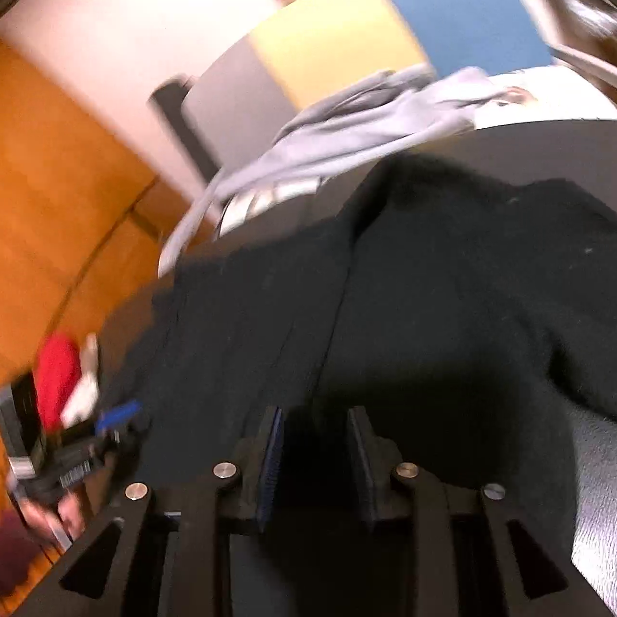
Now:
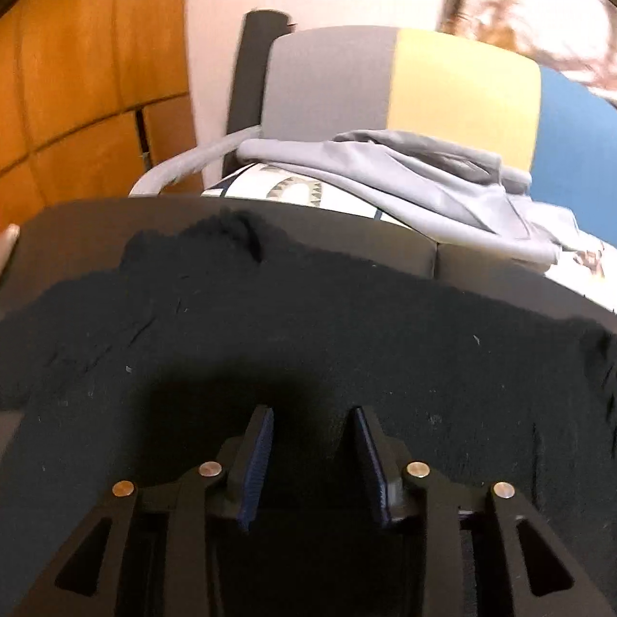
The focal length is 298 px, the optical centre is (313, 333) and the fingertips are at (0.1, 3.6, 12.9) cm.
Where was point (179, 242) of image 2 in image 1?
[175, 288]
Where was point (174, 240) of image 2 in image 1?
[168, 286]
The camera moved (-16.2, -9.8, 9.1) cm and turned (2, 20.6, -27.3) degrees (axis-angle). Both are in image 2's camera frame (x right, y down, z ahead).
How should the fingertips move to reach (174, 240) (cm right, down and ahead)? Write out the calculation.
Match in image 1: (168, 286)
Lens distortion: large, but it has little effect on this depth
Corrected for the turn = (168, 286) rotated by (-2, -20.6, 27.3) degrees = (58, 179)
Parallax in x = 58 − 174 = -116 px
Pixels from centre = 58 − 313 = -255 px
Depth = (focal length × move right − pixels from centre × move ahead) / parallax = (298 × (-16.2) − (-255) × 9.1) / (-116) = (-4827.6 − (-2320.5)) / (-116) = -2507.1 / (-116) = 21.6 cm
Right of the camera ≈ -11.3 cm
Down from the camera ≈ -7.6 cm
Offset = (right, down, depth) − fingertips = (-11.3, -7.6, 21.6) − (0.1, 3.6, 12.9) = (-11.4, -11.2, 8.7) cm
Between the fingers? no
